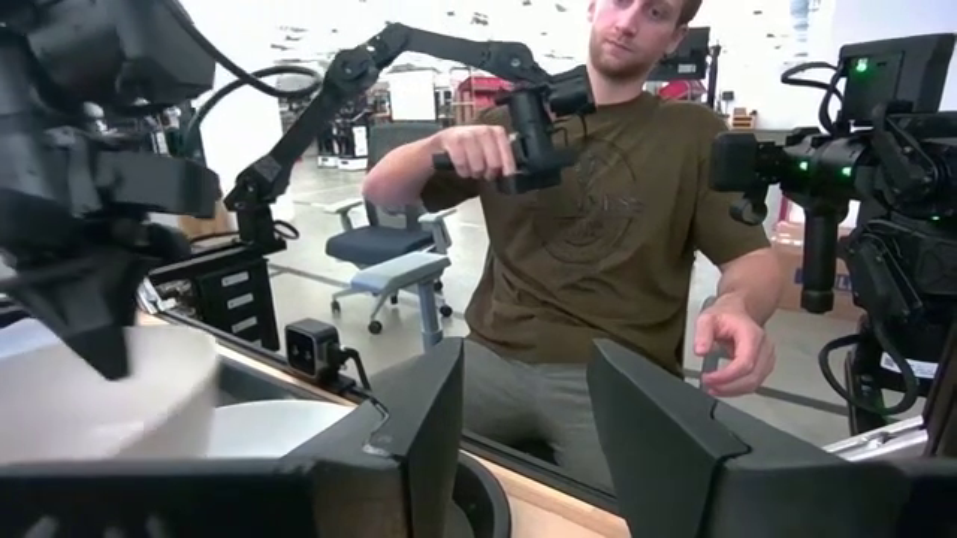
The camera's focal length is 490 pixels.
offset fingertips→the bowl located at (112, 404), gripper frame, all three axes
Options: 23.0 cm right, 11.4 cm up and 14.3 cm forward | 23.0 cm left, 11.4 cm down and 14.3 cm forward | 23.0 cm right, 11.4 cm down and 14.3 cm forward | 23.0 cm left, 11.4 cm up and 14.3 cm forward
23.0 cm left, 11.4 cm down and 14.3 cm forward
